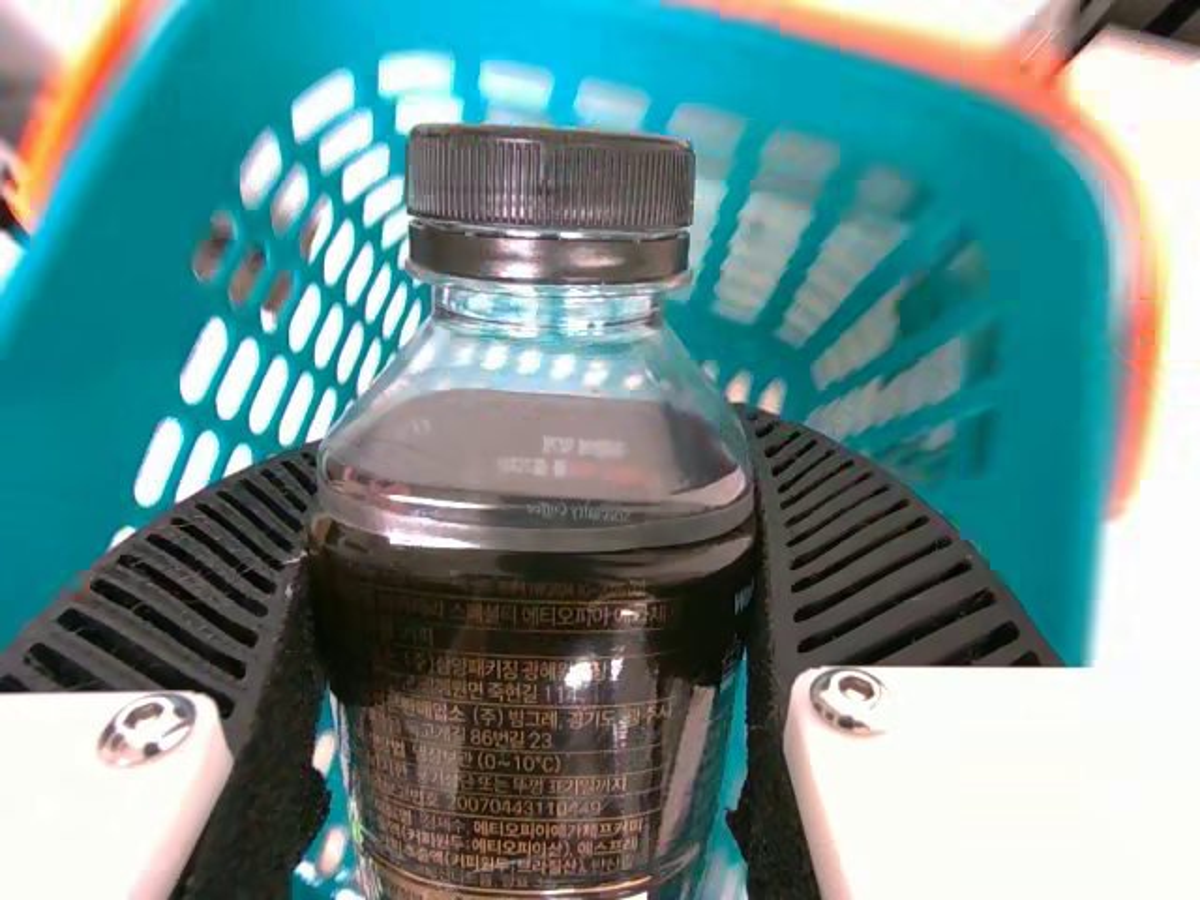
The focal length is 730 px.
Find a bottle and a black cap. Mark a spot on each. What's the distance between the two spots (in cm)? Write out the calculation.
Bottle: at (531, 542), depth: about 8.4 cm
Black cap: at (548, 179), depth: about 8.6 cm
Gap across the image: about 4.2 cm
Depth gap = 8.6 - 8.4 = 0.2 cm
Straight-line distance = sqrt(gap across the image^2 + depth gap^2) = sqrt(4.2^2 + 0.2^2) = 4.2 cm
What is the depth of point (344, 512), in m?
0.091
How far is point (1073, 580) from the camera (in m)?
0.159
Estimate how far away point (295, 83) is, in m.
0.216
